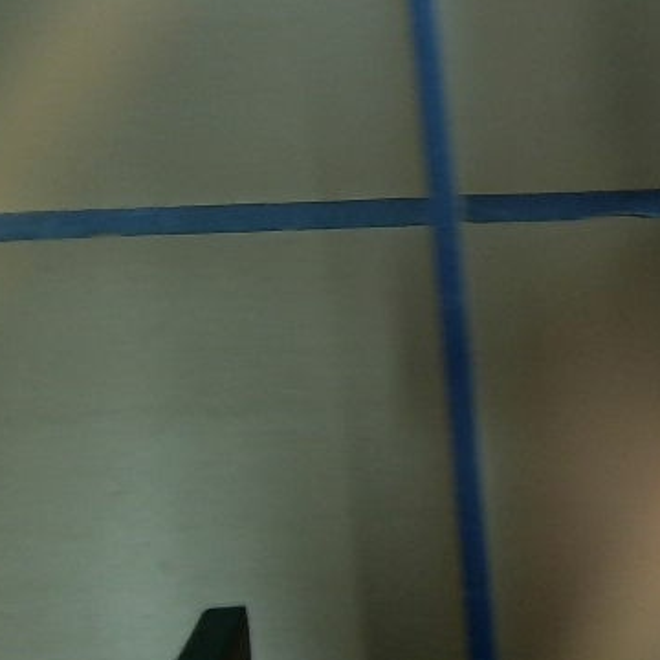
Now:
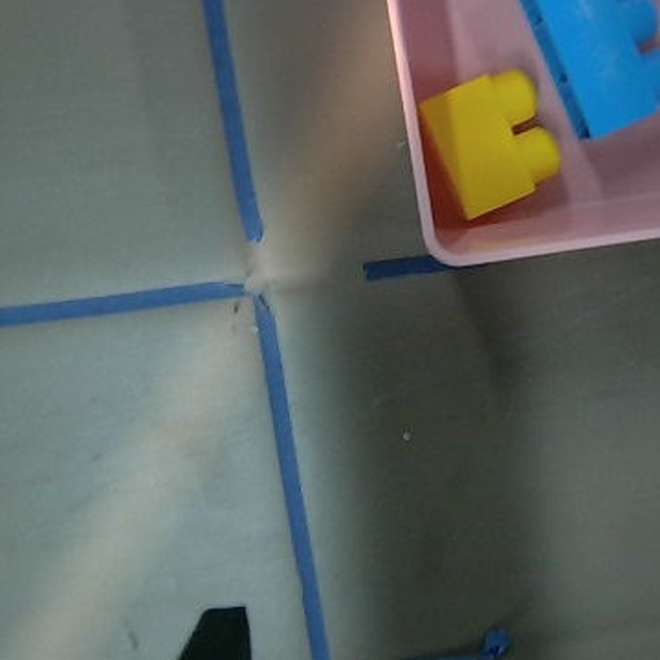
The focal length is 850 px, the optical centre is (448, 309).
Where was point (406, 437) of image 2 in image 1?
out of view
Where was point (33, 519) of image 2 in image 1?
out of view
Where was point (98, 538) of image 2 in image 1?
out of view
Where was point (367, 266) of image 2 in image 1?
out of view
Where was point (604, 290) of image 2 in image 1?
out of view
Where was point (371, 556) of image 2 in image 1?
out of view
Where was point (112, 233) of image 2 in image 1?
out of view
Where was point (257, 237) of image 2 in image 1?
out of view
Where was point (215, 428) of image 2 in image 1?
out of view
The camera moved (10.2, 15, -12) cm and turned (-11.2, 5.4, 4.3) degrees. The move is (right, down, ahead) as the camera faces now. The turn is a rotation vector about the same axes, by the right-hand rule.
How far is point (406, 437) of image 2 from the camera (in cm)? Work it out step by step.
Match in image 1: out of view, so can't triangulate
Depth by eye: about 47.6 cm
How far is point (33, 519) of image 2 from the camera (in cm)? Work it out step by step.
Match in image 1: out of view, so can't triangulate
Depth by eye: about 46.0 cm
